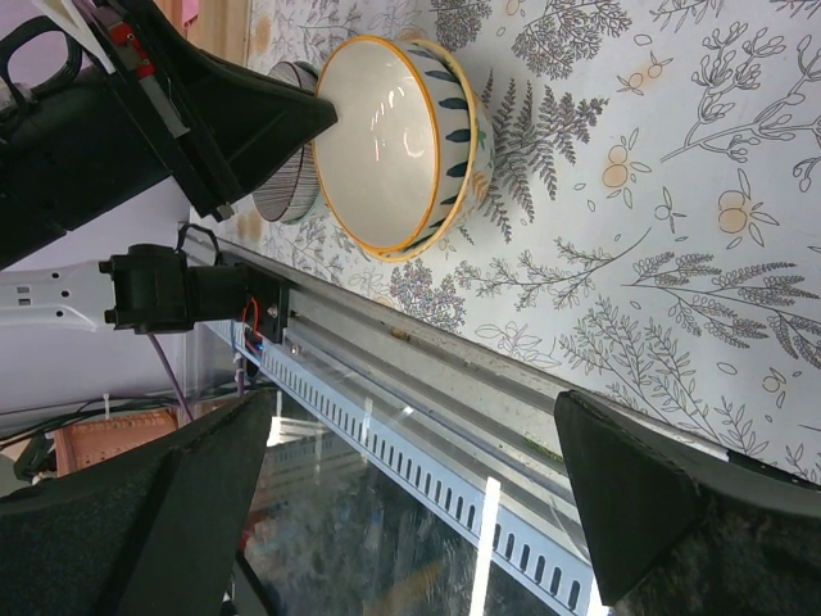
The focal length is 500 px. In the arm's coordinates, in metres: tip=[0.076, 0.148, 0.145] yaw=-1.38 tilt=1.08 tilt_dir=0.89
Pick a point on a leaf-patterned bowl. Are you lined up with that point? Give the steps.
Leaf-patterned bowl: pixel (475, 186)
Spot straight below the gripper: (643, 327)
Offset right in the picture ≈ -0.068 m
Offset up in the picture ≈ 0.068 m
Picture right, in the arm's axes = (cos(yaw), sin(yaw)) = (cos(-1.38), sin(-1.38)) = (0.190, -0.982)
Picture up, in the arm's axes = (-sin(yaw), cos(yaw)) = (0.982, 0.190)
Move = offset right * picture right + offset up * picture up = -0.068 * (0.190, -0.982) + 0.068 * (0.982, 0.190) = (0.054, 0.080) m
Target = tip + move = (0.076, 0.148) + (0.054, 0.080) = (0.130, 0.228) m
Distance to move = sqrt(0.054^2 + 0.080^2) = 0.097 m
Lined up (within 0.02 m)? 0.097 >= 0.02, so no
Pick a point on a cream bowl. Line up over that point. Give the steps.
Cream bowl: pixel (391, 161)
Spot straight below the gripper: (643, 327)
Offset right in the picture ≈ -0.126 m
Offset up in the picture ≈ 0.087 m
Picture right, in the arm's axes = (cos(yaw), sin(yaw)) = (cos(-1.38), sin(-1.38)) = (0.190, -0.982)
Picture up, in the arm's axes = (-sin(yaw), cos(yaw)) = (0.982, 0.190)
Move = offset right * picture right + offset up * picture up = -0.126 * (0.190, -0.982) + 0.087 * (0.982, 0.190) = (0.061, 0.140) m
Target = tip + move = (0.076, 0.148) + (0.061, 0.140) = (0.137, 0.288) m
Distance to move = sqrt(0.061^2 + 0.140^2) = 0.153 m
Lined up already (within 0.02 m)? 0.153 >= 0.02, so no
